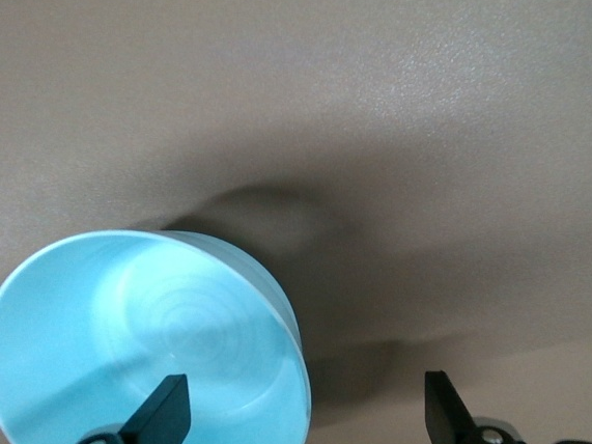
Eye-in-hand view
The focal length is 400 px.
- How far should the fingers shift up or down, in the wrist frame, to be in line with the sky-blue bowl seen at column 157, row 329?
- Offset is 1.5 cm up.
- Tell me how much farther the gripper must advance to line up with the sky-blue bowl seen at column 157, row 329.
- That'd be 2.2 cm.
- Does the sky-blue bowl seen at column 157, row 329 lie on the left-hand or right-hand side of the gripper?
- Confirmed: left.
